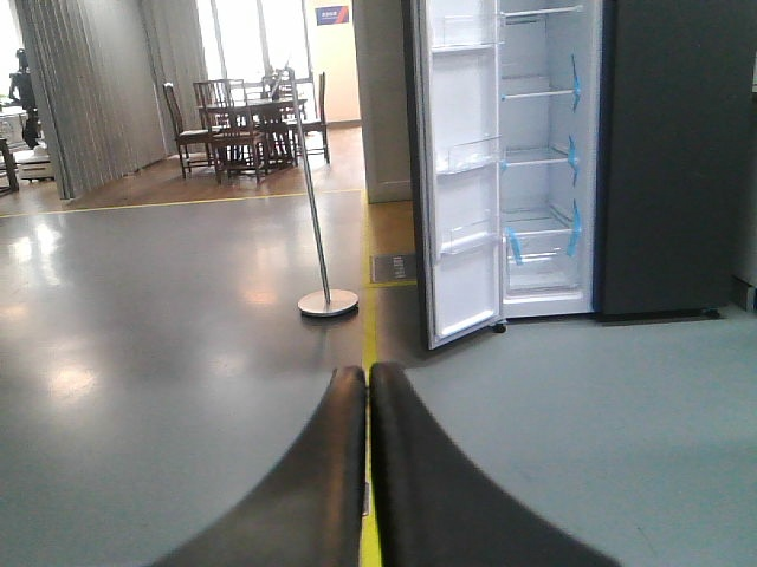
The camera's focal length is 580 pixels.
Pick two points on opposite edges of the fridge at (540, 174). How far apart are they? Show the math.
Real size ≈ 116.3 cm
Opposite edges: (412, 174), (737, 174)
Size in the image = 737 - 412 = 325 px
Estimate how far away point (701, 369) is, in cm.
185.5
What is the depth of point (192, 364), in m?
2.222
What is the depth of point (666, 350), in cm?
198.6
